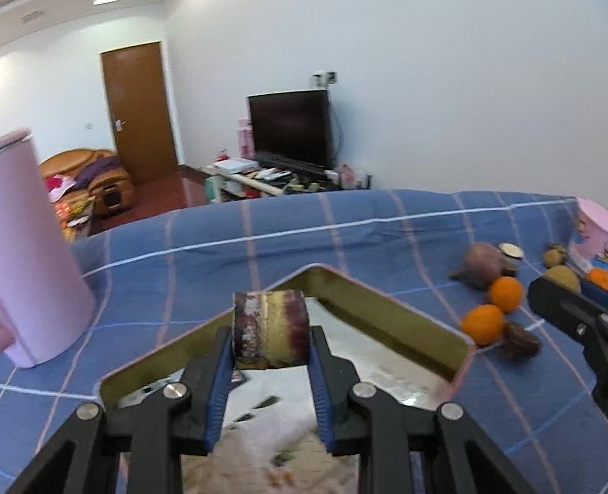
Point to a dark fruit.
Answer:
(518, 341)

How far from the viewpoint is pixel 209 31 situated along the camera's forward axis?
7.284 ft

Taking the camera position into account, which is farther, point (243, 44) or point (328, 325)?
point (243, 44)

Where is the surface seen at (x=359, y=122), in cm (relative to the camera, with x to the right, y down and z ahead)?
(30.8, -66.6, 147.2)

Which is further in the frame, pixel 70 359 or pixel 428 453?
pixel 70 359

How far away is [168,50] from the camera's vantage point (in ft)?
10.213

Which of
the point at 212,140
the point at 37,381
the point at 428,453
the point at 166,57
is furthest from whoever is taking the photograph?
the point at 166,57

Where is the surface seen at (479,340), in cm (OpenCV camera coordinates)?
(15.2, 7.6, 21.0)

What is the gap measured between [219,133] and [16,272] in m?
2.902

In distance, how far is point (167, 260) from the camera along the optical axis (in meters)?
0.299

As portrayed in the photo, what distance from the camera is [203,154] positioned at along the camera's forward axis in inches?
127.26

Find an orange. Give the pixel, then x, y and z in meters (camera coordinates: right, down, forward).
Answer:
(482, 324), at (0.152, 0.062, 0.209)

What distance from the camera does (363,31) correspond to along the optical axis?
1.187 meters

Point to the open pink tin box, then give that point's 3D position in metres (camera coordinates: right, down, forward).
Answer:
[393, 317], at (0.069, 0.052, 0.212)

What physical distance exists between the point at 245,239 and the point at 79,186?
3198mm

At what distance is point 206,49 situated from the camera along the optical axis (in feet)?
7.788

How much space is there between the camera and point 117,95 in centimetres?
298.5

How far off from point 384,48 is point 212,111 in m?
2.077

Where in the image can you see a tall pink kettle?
[4,249]

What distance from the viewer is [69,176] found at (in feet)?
8.093

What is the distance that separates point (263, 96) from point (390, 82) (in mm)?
873
